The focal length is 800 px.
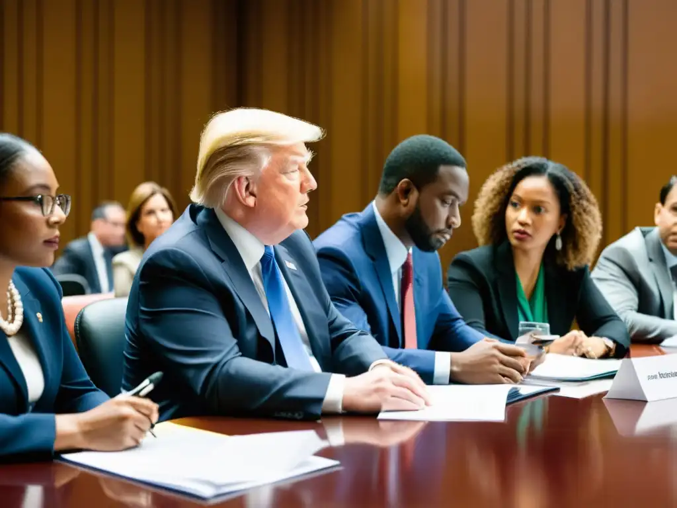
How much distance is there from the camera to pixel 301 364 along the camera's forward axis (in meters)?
1.81

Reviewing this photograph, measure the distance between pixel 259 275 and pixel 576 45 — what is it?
4.00 m

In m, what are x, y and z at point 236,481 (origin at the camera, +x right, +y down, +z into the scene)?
(-0.14, 0.30, 1.06)

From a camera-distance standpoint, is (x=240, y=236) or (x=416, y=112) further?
(x=416, y=112)

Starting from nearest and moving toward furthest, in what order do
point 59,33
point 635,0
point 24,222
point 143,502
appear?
point 143,502 → point 24,222 → point 635,0 → point 59,33

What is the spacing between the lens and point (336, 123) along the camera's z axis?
6031 mm

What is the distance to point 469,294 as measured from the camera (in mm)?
3096

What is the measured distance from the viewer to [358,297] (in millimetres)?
2504

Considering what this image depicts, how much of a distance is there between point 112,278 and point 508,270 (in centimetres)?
434

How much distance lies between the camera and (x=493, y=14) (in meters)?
5.39

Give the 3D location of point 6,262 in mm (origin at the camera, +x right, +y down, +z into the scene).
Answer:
(-626, 16, 1504)

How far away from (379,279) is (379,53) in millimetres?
3588

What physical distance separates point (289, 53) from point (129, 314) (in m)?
4.83

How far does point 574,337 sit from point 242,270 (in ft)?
4.49

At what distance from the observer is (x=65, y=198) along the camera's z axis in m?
1.61

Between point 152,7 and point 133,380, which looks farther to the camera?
point 152,7

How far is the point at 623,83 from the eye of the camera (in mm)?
5125

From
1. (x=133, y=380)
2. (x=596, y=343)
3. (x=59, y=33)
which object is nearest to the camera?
(x=133, y=380)

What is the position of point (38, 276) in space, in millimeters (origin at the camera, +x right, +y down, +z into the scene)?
(-630, 48, 1676)

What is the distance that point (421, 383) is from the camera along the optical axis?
169 cm

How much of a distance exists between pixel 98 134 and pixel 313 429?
5.91 m

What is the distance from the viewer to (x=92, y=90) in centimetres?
682

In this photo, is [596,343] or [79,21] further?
[79,21]
